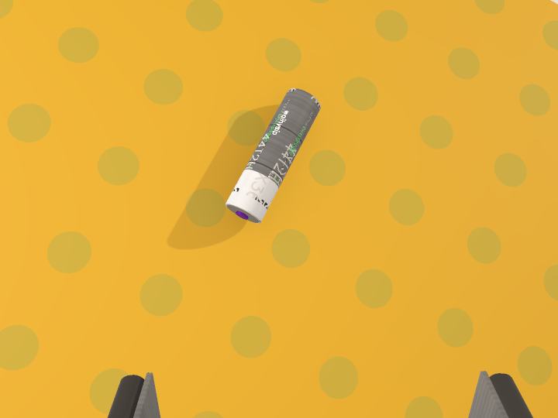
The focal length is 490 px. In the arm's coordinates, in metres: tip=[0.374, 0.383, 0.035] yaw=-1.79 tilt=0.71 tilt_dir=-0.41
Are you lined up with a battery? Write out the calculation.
Battery: at (273, 155)
Where the gripper would land if it went straight down: (262, 355)
Error right in the picture ≈ 0.003 m
Error up in the picture ≈ 0.089 m
Picture right, in the arm's axes = (cos(yaw), sin(yaw)) = (cos(-1.79), sin(-1.79)) = (-0.217, -0.976)
Picture up, in the arm's axes = (-sin(yaw), cos(yaw)) = (0.976, -0.217)
Move = error right * picture right + error up * picture up = 0.003 * (-0.217, -0.976) + 0.089 * (0.976, -0.217) = (0.086, -0.022) m
Target = tip + move = (0.374, 0.383) + (0.086, -0.022) = (0.460, 0.361) m
Distance to move = sqrt(0.086^2 + (-0.022)^2) = 0.089 m
Lined up (within 0.02 m)? 0.089 >= 0.02, so no
